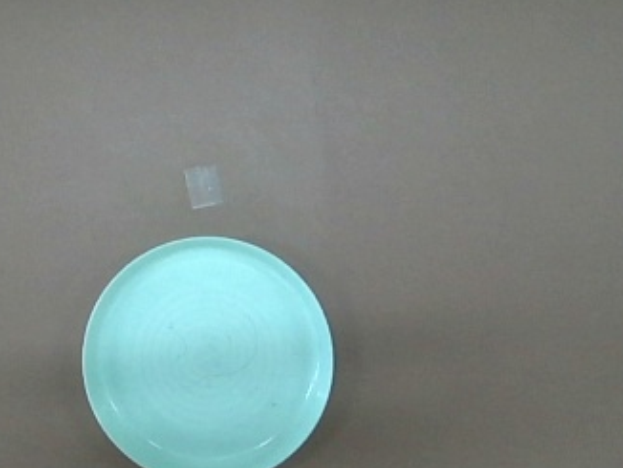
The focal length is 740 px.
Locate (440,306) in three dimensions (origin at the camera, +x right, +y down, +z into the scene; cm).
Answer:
(9.4, 5.4, 57.2)

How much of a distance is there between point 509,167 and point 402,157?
0.260 ft

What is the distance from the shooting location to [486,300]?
576 millimetres

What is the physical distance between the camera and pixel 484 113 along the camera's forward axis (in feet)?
1.877

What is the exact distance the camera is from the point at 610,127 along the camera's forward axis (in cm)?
58.4

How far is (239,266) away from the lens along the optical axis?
21.72 inches

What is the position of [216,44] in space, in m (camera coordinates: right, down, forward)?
(-0.070, -0.140, 0.546)

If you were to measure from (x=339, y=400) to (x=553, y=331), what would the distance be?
167 millimetres

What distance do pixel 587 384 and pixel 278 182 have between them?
0.277 metres

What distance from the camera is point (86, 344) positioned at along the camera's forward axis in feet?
1.735

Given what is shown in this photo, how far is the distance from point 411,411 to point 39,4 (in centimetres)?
41.3

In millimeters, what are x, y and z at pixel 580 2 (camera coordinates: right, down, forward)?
(195, -170, 578)

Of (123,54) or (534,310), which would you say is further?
(534,310)

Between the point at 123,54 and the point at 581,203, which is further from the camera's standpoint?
the point at 581,203

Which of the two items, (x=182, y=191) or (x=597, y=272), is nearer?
(x=182, y=191)

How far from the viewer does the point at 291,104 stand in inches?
21.83

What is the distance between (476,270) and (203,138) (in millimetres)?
226

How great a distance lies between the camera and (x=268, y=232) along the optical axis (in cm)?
55.5

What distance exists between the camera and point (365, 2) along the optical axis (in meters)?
0.559

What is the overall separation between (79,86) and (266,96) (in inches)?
5.50

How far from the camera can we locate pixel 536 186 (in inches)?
22.76
